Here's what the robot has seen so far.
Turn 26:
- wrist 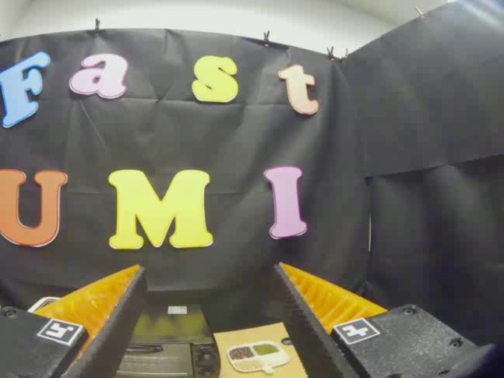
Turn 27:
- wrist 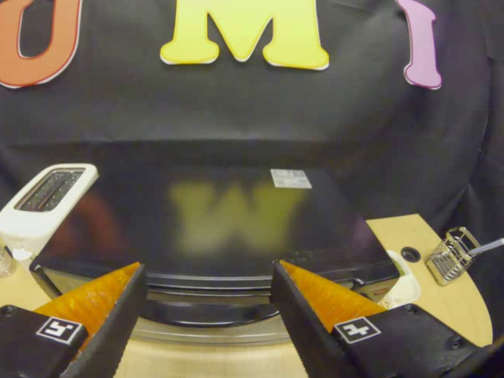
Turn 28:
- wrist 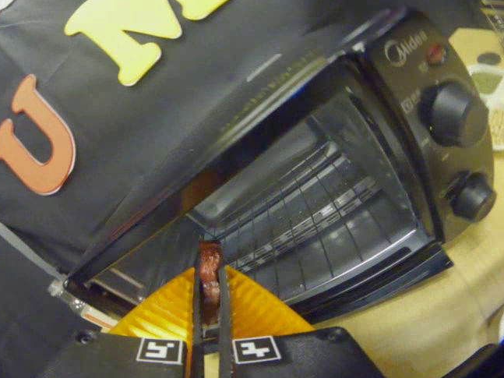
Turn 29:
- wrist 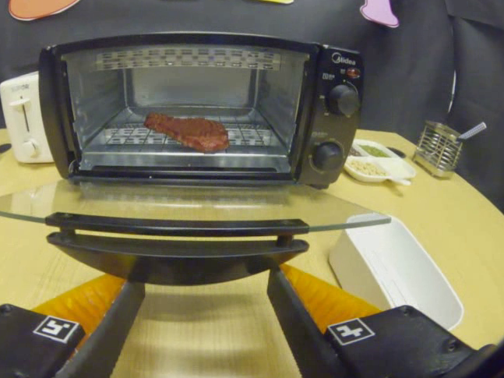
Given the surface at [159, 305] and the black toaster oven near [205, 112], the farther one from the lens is the black toaster oven near [205, 112].
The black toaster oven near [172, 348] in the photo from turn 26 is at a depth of 381 mm.
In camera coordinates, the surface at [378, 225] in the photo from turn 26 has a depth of 962 mm.
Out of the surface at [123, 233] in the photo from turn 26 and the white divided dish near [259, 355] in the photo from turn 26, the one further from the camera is the surface at [123, 233] in the photo from turn 26.
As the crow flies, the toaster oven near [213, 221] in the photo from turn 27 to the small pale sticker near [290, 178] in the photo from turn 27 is 135 mm.
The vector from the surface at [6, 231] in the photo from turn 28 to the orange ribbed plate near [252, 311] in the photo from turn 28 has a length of 955 mm.
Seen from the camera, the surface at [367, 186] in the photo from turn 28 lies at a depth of 245 mm.
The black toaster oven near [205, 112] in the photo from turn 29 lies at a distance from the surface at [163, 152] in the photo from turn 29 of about 179 mm.
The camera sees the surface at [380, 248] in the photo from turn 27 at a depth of 210 mm.
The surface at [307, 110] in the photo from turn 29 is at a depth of 250 mm.
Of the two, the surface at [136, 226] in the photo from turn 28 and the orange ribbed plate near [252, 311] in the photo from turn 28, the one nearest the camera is the orange ribbed plate near [252, 311] in the photo from turn 28.
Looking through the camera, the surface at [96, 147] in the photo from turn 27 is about 433 mm away.
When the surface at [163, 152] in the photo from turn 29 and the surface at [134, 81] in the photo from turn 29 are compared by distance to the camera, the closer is the surface at [163, 152] in the photo from turn 29.
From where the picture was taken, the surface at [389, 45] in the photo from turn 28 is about 77 mm away.
